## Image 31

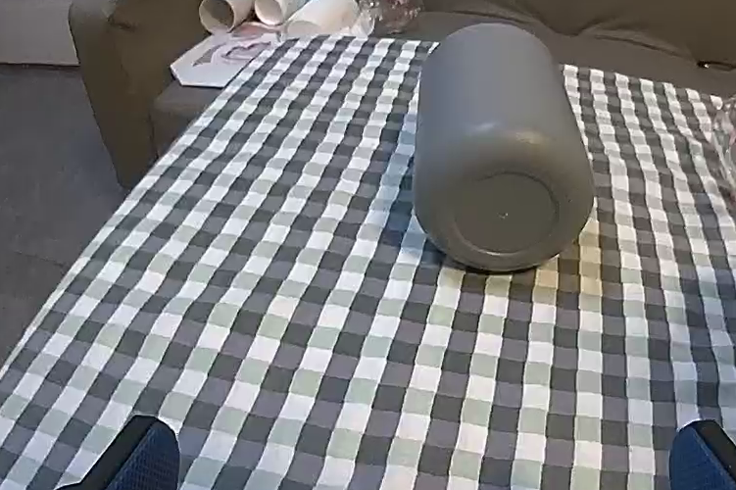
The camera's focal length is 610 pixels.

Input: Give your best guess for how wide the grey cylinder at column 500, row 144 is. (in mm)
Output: 63 millimeters.
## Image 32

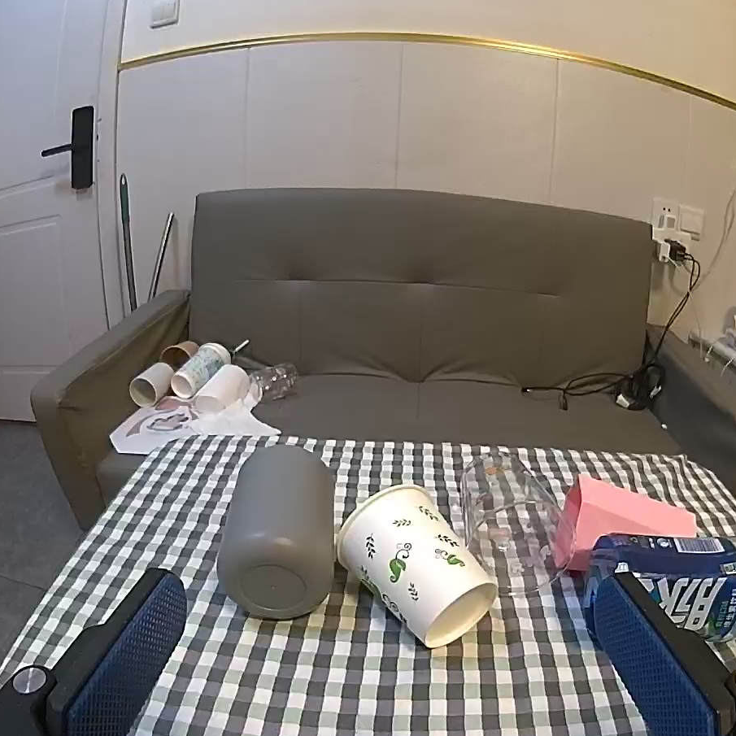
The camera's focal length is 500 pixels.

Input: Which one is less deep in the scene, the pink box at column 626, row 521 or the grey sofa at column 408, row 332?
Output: The pink box.
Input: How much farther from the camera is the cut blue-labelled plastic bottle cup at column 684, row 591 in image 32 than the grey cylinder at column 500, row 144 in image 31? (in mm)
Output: 36 millimeters.
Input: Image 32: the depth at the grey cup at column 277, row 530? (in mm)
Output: 269 millimeters.
